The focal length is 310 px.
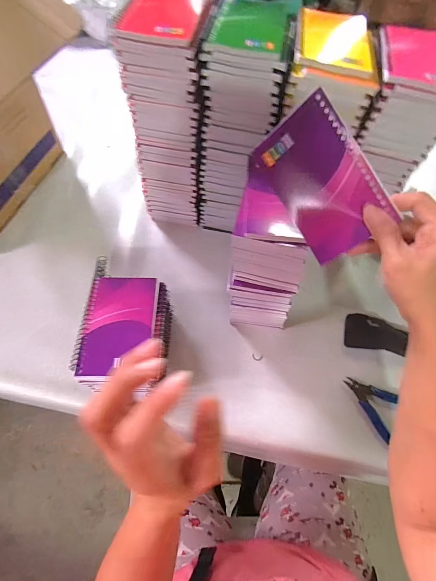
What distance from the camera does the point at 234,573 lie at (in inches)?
14.55

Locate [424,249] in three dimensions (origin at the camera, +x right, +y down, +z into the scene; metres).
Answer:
(0.168, -0.032, 0.245)

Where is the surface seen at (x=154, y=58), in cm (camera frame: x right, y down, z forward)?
(-6.9, -25.4, 34.9)

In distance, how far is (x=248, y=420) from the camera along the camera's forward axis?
414 millimetres

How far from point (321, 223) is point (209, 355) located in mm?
250

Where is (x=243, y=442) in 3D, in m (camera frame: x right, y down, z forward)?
(0.034, 0.206, 0.405)

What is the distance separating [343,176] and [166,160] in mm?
280

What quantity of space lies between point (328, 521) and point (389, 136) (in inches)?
22.01

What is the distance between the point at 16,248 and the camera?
52.1 centimetres

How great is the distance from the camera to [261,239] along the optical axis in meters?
0.322

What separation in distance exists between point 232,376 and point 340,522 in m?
0.306

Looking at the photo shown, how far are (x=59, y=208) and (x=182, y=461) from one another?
1.771 feet

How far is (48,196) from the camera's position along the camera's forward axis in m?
0.585

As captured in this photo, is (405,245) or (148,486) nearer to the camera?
(148,486)

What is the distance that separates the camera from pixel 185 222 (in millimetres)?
561

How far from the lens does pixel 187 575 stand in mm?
394

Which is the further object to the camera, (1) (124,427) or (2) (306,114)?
(2) (306,114)

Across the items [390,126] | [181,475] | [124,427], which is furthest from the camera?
[390,126]

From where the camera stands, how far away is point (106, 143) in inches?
25.98

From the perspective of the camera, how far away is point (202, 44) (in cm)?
33.6

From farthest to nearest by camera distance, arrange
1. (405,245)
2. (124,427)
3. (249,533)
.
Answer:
(249,533), (405,245), (124,427)

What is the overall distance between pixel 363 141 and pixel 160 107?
0.255 meters

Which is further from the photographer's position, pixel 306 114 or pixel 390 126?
pixel 390 126
